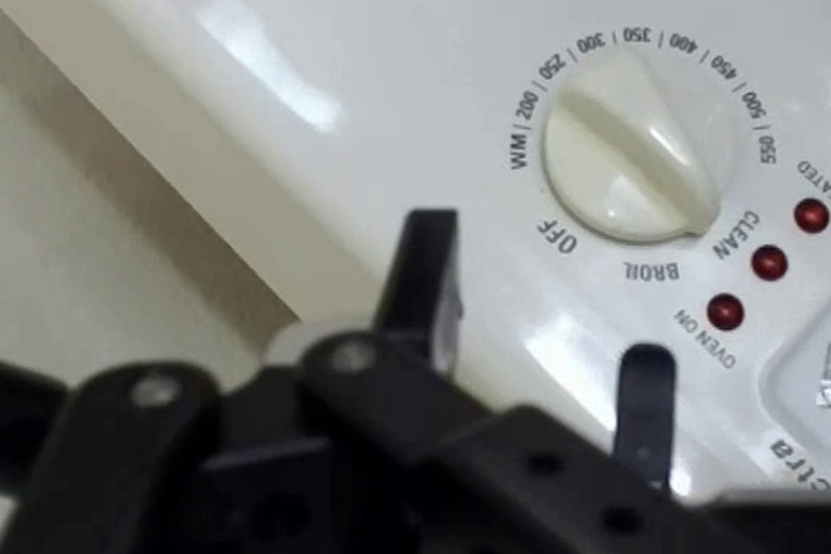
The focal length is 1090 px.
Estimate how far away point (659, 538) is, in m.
0.083
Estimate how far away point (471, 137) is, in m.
0.287
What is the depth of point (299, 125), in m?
0.286
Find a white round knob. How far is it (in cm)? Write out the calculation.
Pixel: (625, 165)
Edge pixels: (567, 82), (675, 237)
Size in pixels = sqrt((675 - 567)**2 + (237 - 82)**2) = 189 px
Physical size ~ 5.0 cm
Depth = focal length * physical size / size in pixels = 1090 * 5.0 / 189 = 28.8 cm
